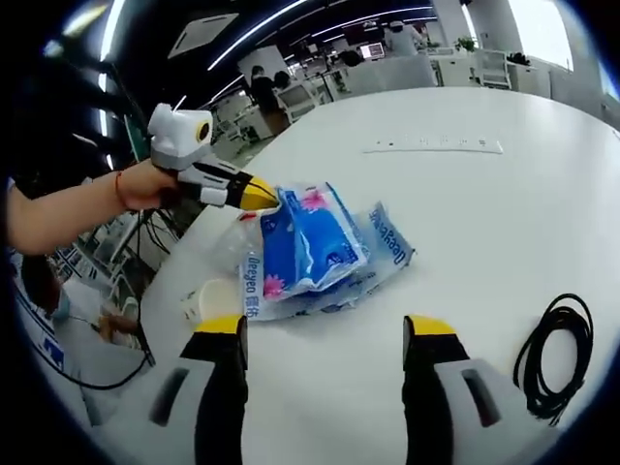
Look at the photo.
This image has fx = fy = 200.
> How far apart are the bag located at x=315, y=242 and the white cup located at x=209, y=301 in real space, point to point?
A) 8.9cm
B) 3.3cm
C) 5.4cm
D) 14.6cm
D
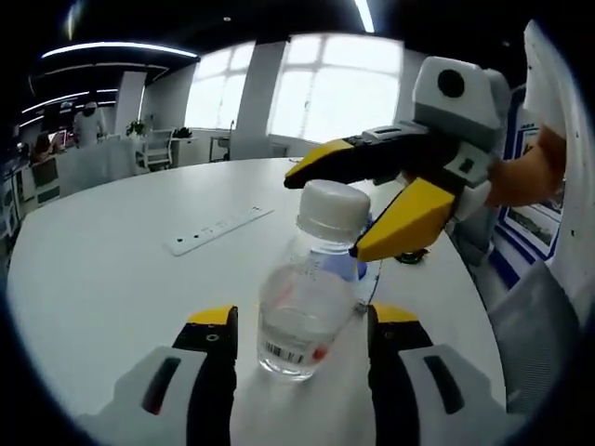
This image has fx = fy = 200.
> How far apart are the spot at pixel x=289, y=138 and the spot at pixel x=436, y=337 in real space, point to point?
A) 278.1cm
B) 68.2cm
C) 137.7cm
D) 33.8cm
A
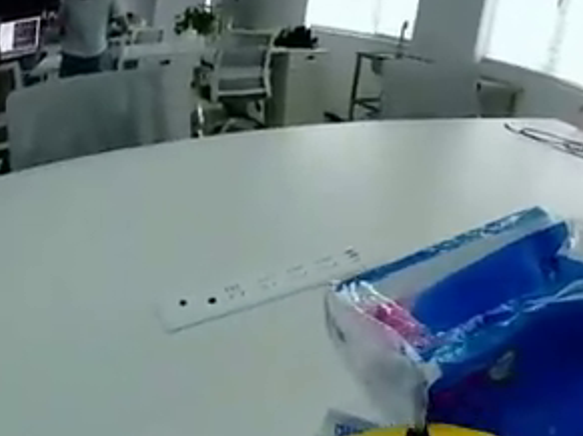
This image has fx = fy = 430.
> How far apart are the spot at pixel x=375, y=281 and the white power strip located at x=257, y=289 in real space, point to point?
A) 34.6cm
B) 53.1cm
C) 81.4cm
A
